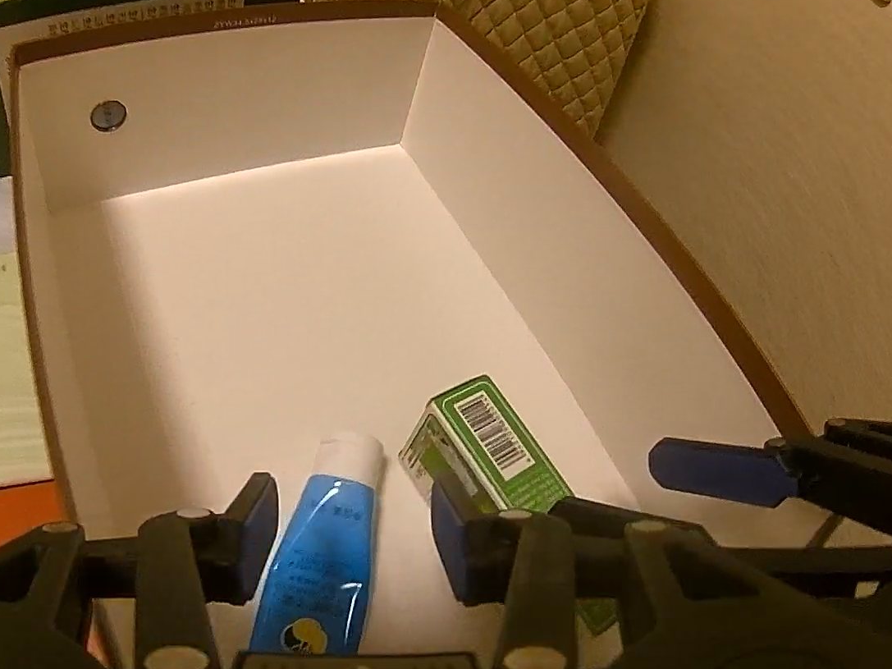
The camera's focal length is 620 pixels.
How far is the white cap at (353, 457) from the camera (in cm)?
26.3
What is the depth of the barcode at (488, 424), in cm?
25.1
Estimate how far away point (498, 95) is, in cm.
30.9
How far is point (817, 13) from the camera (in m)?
0.439
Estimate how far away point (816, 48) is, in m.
0.458
